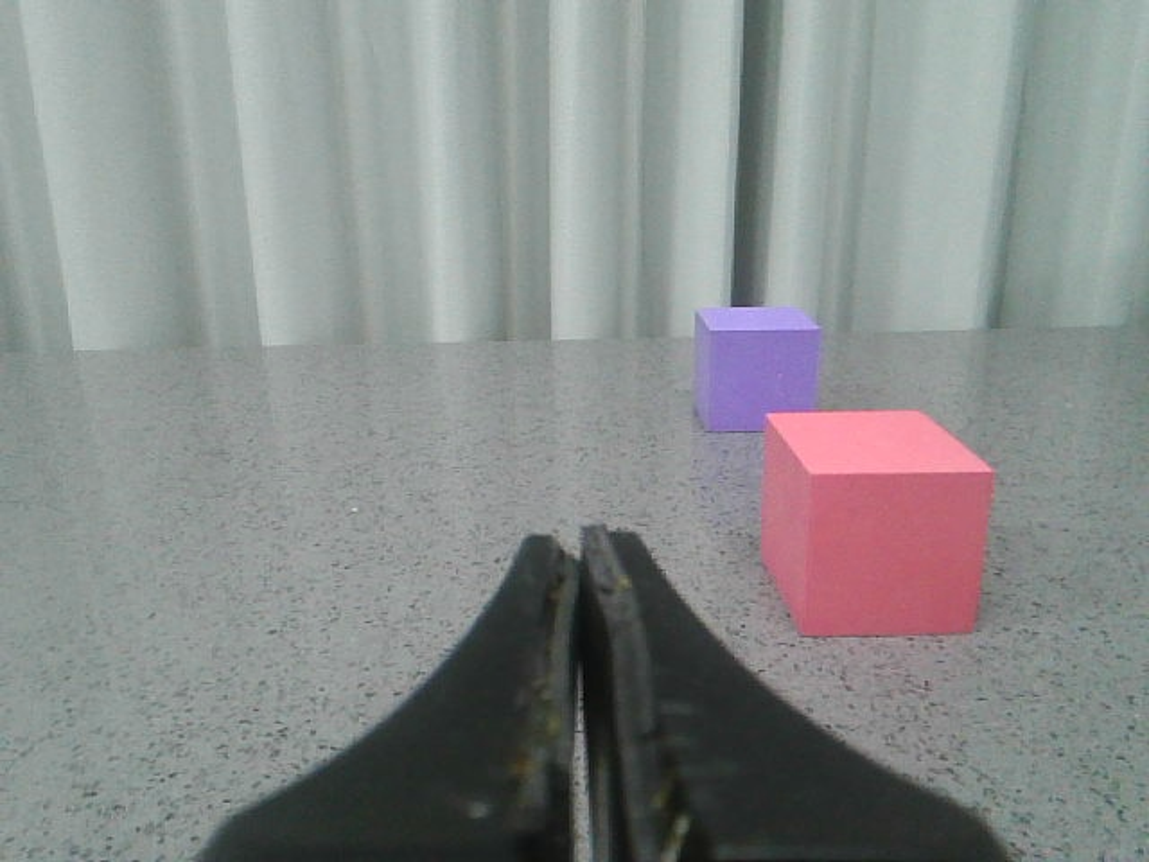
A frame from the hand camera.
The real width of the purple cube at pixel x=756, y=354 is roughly 6.7 cm.
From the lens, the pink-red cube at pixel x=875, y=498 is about 28.6 cm away.
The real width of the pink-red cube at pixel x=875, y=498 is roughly 8.2 cm.
